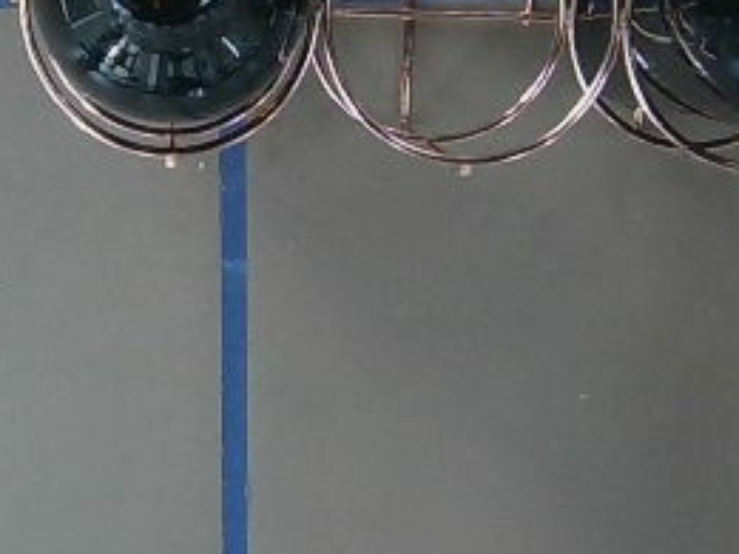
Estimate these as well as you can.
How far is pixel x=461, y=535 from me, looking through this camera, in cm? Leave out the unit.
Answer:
53.1
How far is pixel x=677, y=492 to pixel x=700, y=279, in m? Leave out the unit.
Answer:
0.085
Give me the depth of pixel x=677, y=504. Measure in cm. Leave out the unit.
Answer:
53.9
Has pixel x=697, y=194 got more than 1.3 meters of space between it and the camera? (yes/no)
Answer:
no
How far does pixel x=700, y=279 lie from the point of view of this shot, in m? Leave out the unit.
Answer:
0.521
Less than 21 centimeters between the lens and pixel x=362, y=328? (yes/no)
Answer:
no
